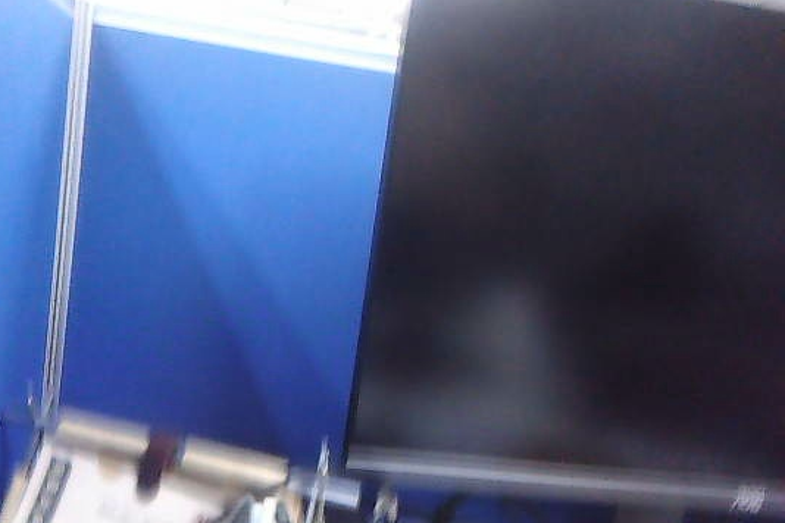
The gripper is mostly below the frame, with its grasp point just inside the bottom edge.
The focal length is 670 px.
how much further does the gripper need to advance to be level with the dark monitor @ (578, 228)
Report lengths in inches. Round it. Looks like 14 inches.
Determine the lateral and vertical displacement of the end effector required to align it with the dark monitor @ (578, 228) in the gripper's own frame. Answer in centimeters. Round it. It's 18 centimeters right and 14 centimeters down in the gripper's frame.
